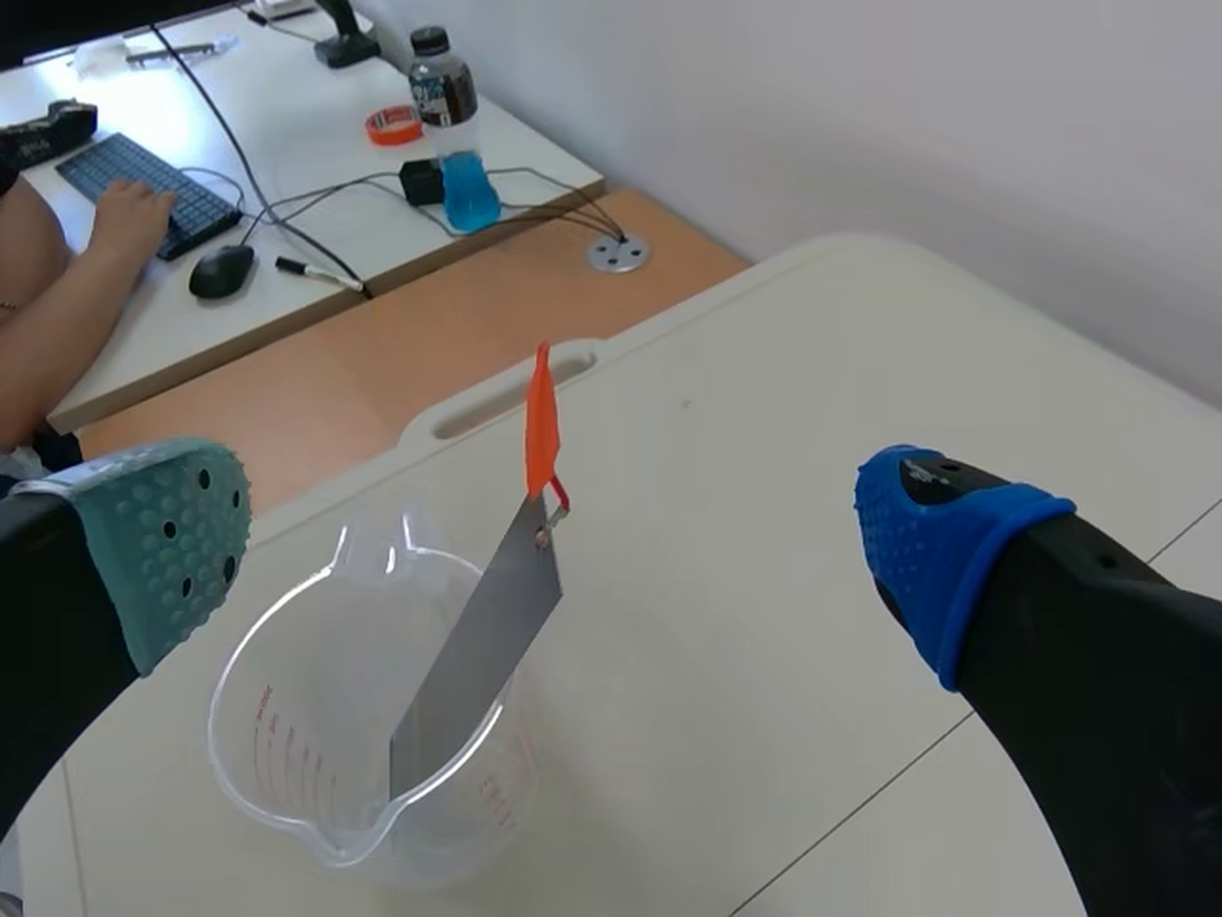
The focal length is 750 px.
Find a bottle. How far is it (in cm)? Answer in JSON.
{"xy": [443, 86], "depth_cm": 80.1}
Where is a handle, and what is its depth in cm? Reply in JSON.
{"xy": [461, 415], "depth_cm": 42.7}
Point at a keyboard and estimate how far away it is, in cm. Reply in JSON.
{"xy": [201, 214], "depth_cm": 98.7}
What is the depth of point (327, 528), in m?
0.366
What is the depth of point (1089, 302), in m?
0.549
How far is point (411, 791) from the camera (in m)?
0.198
